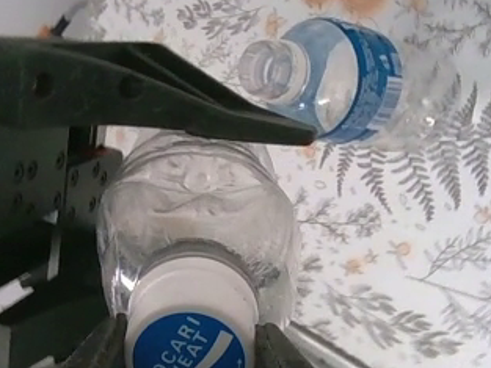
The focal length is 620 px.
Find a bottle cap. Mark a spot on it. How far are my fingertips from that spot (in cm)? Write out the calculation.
Where the fingertips would meet: at (193, 332), depth ≈ 14.9 cm
Bottle cap: at (192, 309), depth ≈ 13.0 cm
Forward = object depth - fingertip depth = 13.0 - 14.9 = -1.9 cm
Right of the fingertips ≈ 0.0 cm
Down from the fingertips ≈ -0.7 cm
Distance = sqrt(forward^2 + right^2 + down^2) = sqrt((-1.9)^2 + 0.0^2 + (-0.7)^2) = 2.0 cm
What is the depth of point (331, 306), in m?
0.464
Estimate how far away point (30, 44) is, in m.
0.167
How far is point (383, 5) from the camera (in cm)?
42.0
